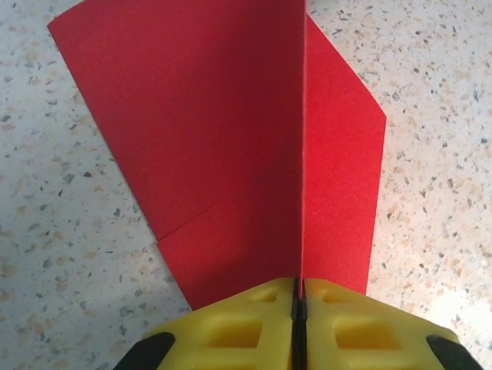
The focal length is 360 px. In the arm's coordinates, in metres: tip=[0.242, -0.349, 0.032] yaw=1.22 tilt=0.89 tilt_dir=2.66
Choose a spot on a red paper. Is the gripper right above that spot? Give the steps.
Red paper: pixel (182, 56)
Spot straight below the gripper: (288, 300)
Error right in the image: about -0.043 m
Error up in the image: about 0.085 m
Image right, in the arm's axes = (cos(yaw), sin(yaw)) = (cos(1.22), sin(1.22)) = (0.344, 0.939)
Image up, in the arm's axes = (-sin(yaw), cos(yaw)) = (-0.939, 0.344)
Move = error right * image right + error up * image up = -0.043 * (0.344, 0.939) + 0.085 * (-0.939, 0.344) = (-0.095, -0.011) m
Goal = tip + move = (0.242, -0.349) + (-0.095, -0.011) = (0.147, -0.360) m
Length of the move = sqrt((-0.095)^2 + (-0.011)^2) = 0.096 m
Lined up (within 0.02 m)? 0.096 >= 0.02, so no
